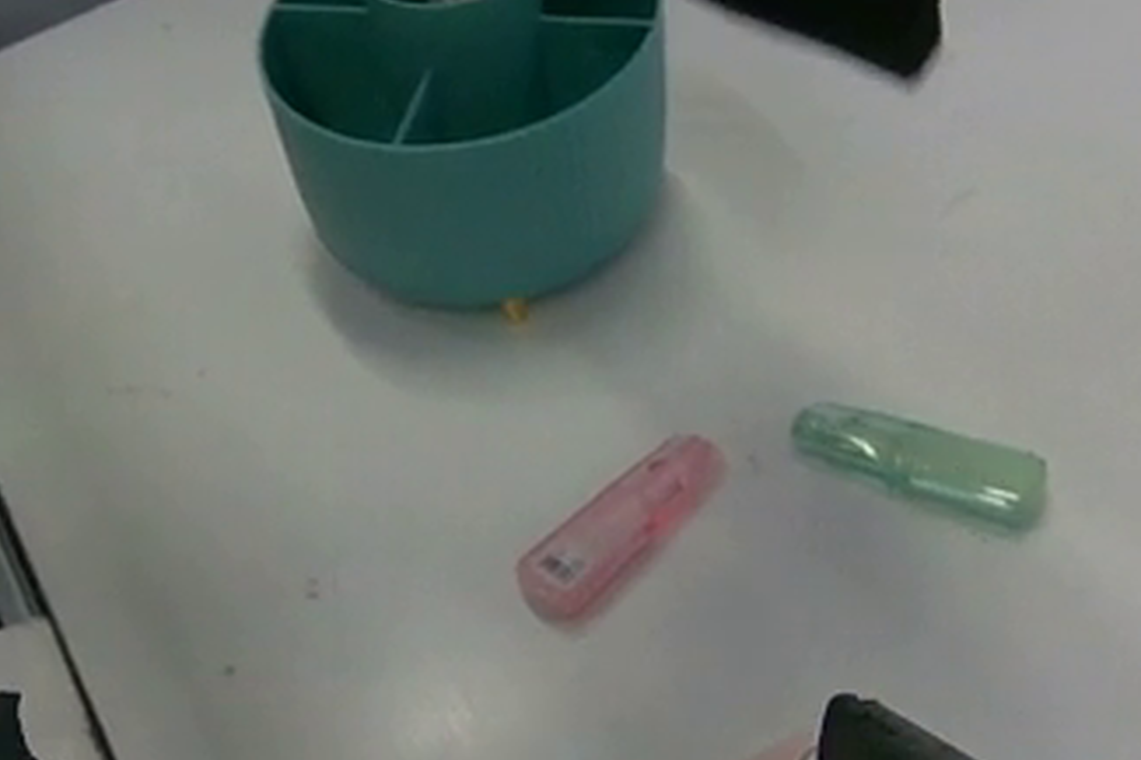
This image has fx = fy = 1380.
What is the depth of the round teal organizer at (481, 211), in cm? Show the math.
Physical span ~ 13.4 cm
Edge pixels: (283, 144), (662, 72)
Apparent span = sqrt((662 - 283)**2 + (144 - 72)**2) = 386 px
Distance from the camera = focal length * physical span / apparent span = 1380 * 13.4 / 386 = 47.9 cm
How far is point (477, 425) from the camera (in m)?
0.51
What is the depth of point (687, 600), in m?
0.45
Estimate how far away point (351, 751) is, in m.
0.44
